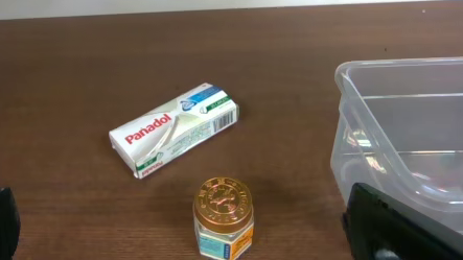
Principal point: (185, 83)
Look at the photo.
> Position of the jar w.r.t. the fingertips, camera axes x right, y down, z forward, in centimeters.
[2.5, 4.4, 13.0]
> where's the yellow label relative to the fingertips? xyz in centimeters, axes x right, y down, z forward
[4.0, 7.6, 13.7]
